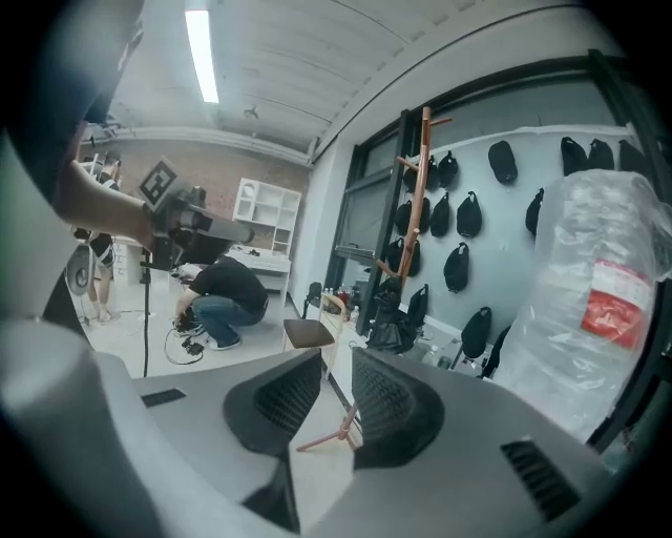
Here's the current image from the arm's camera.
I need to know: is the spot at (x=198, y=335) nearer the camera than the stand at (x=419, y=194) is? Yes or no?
No
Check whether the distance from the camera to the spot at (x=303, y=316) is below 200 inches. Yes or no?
Yes
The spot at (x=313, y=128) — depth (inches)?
81.4 inches
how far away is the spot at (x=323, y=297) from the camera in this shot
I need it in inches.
55.9 inches
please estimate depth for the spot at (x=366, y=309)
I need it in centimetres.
130.7 centimetres
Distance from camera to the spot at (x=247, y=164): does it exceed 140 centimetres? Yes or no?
Yes
